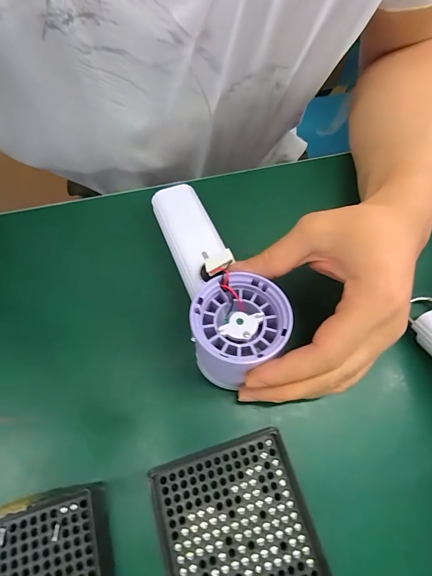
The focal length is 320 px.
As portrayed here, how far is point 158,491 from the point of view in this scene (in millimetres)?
201

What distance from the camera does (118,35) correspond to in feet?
0.685

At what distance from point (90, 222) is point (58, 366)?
160mm

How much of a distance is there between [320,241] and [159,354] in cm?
25.4

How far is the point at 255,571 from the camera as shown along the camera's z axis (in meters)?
0.184

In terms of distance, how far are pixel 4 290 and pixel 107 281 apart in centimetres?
10.0

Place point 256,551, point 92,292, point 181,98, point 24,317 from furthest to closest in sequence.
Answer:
point 92,292 → point 24,317 → point 181,98 → point 256,551

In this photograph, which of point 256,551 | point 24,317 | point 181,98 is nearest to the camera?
point 256,551

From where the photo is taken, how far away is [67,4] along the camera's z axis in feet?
0.635

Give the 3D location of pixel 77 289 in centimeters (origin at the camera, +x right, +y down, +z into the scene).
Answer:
(-15.5, 0.1, 35.6)

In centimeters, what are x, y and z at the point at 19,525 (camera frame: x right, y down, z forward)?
(-11.8, 14.3, 19.3)

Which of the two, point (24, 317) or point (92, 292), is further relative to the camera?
point (92, 292)

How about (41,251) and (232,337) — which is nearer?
(232,337)

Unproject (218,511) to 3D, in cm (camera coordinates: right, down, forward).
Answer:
(0.2, 13.7, 19.6)

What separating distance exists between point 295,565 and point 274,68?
14.25 inches

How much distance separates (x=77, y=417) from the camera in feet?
1.092

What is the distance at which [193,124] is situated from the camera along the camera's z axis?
0.290 meters

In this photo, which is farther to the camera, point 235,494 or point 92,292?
point 92,292

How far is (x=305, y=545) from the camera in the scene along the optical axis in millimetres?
189

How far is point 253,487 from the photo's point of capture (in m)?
0.201

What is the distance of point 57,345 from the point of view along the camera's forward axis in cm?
34.0

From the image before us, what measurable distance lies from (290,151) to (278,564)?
49.6 centimetres

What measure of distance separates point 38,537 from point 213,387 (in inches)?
8.47
